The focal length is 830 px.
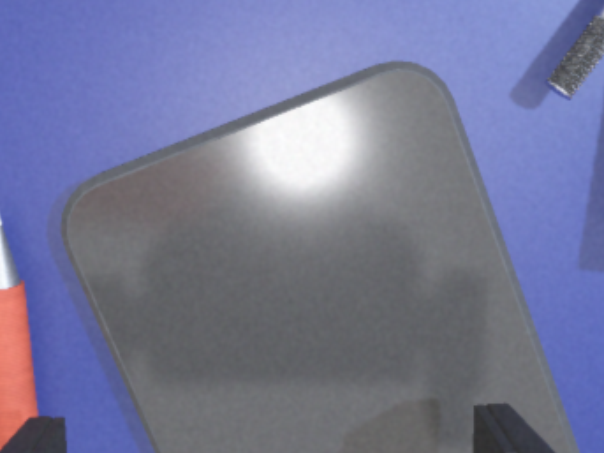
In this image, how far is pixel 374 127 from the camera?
0.496ft

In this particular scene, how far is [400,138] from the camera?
0.498 ft

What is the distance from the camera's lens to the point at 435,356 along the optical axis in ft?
0.524

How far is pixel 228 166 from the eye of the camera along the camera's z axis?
152mm

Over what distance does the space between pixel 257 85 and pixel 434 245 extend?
45 mm

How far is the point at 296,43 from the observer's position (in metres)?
0.156

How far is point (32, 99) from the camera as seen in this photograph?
0.157 meters

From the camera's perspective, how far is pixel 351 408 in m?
0.161

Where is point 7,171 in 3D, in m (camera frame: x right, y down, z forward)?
(-0.057, -0.011, 0.160)

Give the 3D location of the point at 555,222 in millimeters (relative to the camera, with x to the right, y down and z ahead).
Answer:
(50, -1, 164)

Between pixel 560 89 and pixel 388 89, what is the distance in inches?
1.22

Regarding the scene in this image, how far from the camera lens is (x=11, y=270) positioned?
158 millimetres
